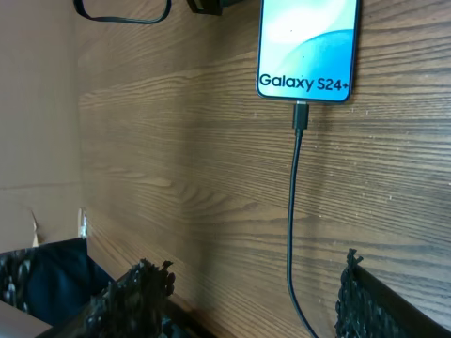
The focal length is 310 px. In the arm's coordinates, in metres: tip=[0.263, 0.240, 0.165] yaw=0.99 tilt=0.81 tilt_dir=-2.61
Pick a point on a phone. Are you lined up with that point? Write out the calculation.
Phone: pixel (309, 27)
Where the gripper would land if it went straight down: (422, 199)
Offset right in the picture ≈ -0.082 m
Offset up in the picture ≈ 0.132 m
Picture right, in the arm's axes = (cos(yaw), sin(yaw)) = (cos(0.99), sin(0.99)) = (0.549, 0.836)
Picture up, in the arm's axes = (-sin(yaw), cos(yaw)) = (-0.836, 0.549)
Move = offset right × picture right + offset up × picture up = -0.082 × (0.549, 0.836) + 0.132 × (-0.836, 0.549) = (-0.155, 0.004) m
Target = tip + move = (0.263, 0.240) + (-0.155, 0.004) = (0.108, 0.244) m
Length of the move = √((-0.155)² + 0.004²) = 0.155 m
Lined up (within 0.02 m)? 0.155 ≥ 0.02, so no
